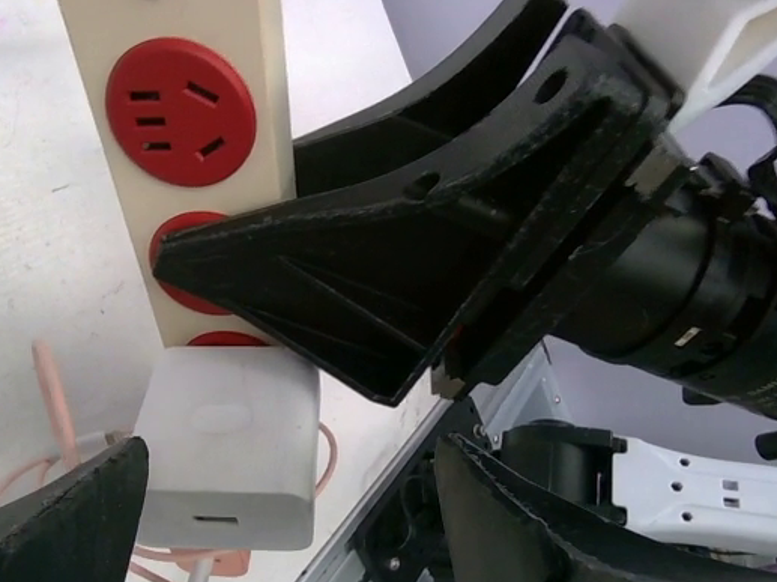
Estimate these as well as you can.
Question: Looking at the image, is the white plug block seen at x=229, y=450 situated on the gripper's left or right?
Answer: left

